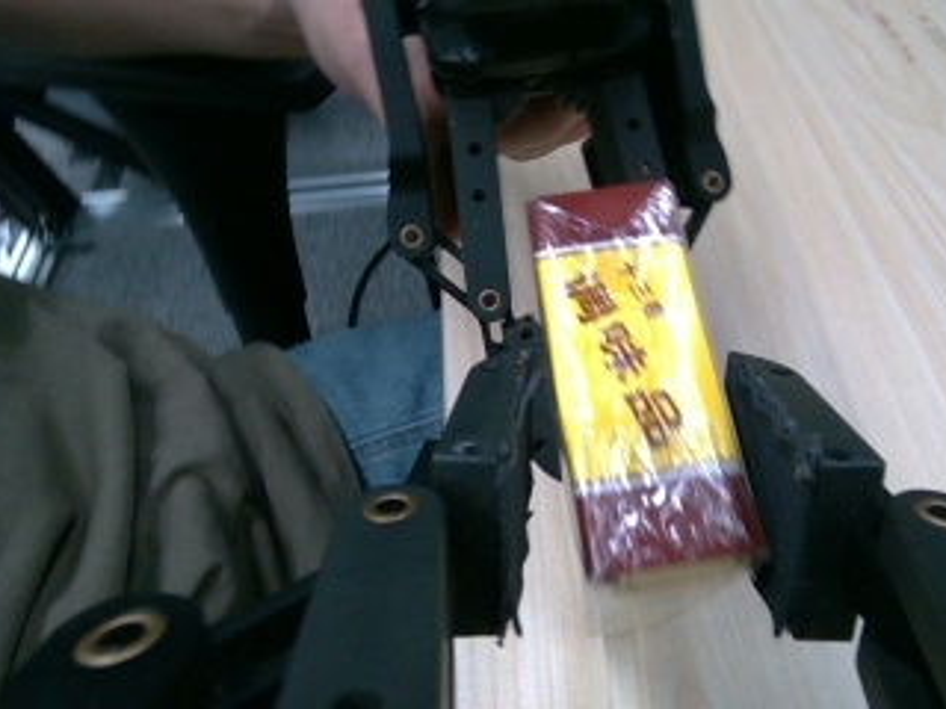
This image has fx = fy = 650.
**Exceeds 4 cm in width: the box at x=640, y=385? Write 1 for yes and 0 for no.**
0

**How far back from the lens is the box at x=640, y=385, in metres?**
0.089

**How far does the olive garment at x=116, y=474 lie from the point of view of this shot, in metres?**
0.248

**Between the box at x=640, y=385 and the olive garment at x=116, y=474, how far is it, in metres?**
0.247

